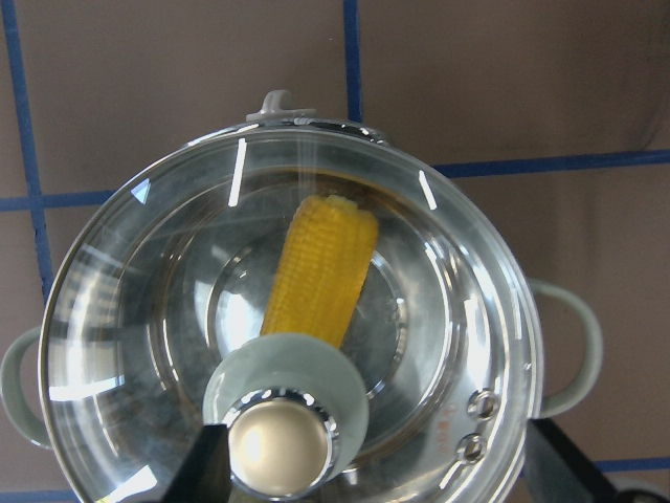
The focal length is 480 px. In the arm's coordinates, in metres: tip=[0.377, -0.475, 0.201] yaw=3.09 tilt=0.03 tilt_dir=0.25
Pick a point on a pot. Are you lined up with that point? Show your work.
Pot: at (163, 283)
Going straight down, the gripper lands at: (370, 382)
Offset right in the picture ≈ -0.117 m
Offset up in the picture ≈ 0.029 m
Picture right, in the arm's axes = (cos(yaw), sin(yaw)) = (cos(3.09), sin(3.09)) = (-0.999, 0.052)
Picture up, in the arm's axes = (-sin(yaw), cos(yaw)) = (-0.052, -0.999)
Move = offset right · picture right + offset up · picture up = -0.117 · (-0.999, 0.052) + 0.029 · (-0.052, -0.999) = (0.115, -0.035) m
Goal = tip + move = (0.377, -0.475) + (0.115, -0.035) = (0.492, -0.510) m
Distance to move = √(0.115² + (-0.035)²) = 0.120 m
Lined up (within 0.02 m)? 0.120 ≥ 0.02, so no
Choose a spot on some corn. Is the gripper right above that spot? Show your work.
Corn: at (331, 238)
Going straight down, the gripper lands at: (370, 382)
Offset right in the picture ≈ -0.018 m
Offset up in the picture ≈ 0.055 m
Picture right, in the arm's axes = (cos(yaw), sin(yaw)) = (cos(3.09), sin(3.09)) = (-0.999, 0.052)
Picture up, in the arm's axes = (-sin(yaw), cos(yaw)) = (-0.052, -0.999)
Move = offset right · picture right + offset up · picture up = -0.018 · (-0.999, 0.052) + 0.055 · (-0.052, -0.999) = (0.015, -0.056) m
Goal = tip + move = (0.377, -0.475) + (0.015, -0.056) = (0.392, -0.531) m
Distance to move = √(0.015² + (-0.056)²) = 0.058 m
Lined up (within 0.02 m)? 0.058 ≥ 0.02, so no
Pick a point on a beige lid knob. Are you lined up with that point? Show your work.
Beige lid knob: at (277, 439)
Going straight down, the gripper lands at: (370, 382)
Offset right in the picture ≈ -0.034 m
Offset up in the picture ≈ -0.008 m
Picture right, in the arm's axes = (cos(yaw), sin(yaw)) = (cos(3.09), sin(3.09)) = (-0.999, 0.052)
Picture up, in the arm's axes = (-sin(yaw), cos(yaw)) = (-0.052, -0.999)
Move = offset right · picture right + offset up · picture up = -0.034 · (-0.999, 0.052) + (-0.008) · (-0.052, -0.999) = (0.034, 0.006) m
Goal = tip + move = (0.377, -0.475) + (0.034, 0.006) = (0.411, -0.469) m
Distance to move = √(0.034² + 0.006²) = 0.035 m
Lined up (within 0.02 m)? 0.035 ≥ 0.02, so no
